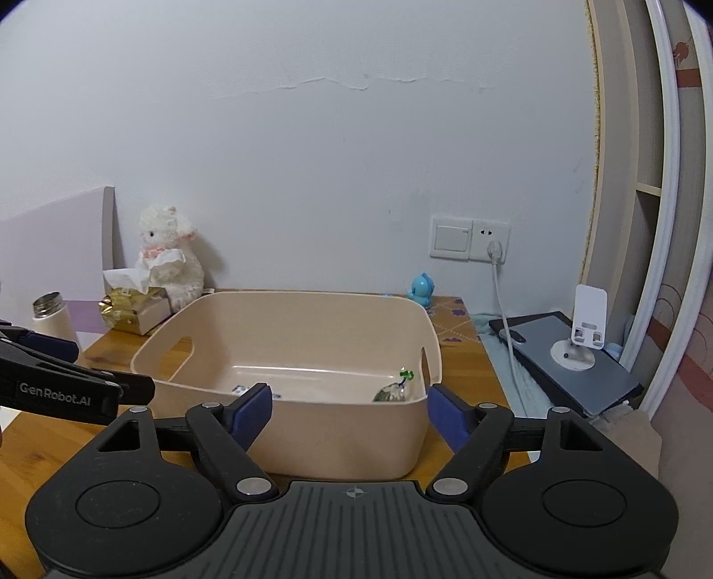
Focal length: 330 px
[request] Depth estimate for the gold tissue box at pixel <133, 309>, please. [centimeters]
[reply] 53.3 cm
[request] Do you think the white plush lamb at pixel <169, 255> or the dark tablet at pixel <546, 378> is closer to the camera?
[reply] the dark tablet
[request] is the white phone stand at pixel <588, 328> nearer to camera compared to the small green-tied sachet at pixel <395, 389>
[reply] nope
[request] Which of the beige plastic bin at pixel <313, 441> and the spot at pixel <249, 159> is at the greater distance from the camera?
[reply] the spot at pixel <249, 159>
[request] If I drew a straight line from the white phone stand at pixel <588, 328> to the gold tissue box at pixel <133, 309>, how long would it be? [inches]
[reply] 32.5 in
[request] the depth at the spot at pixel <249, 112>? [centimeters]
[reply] 57.7 cm
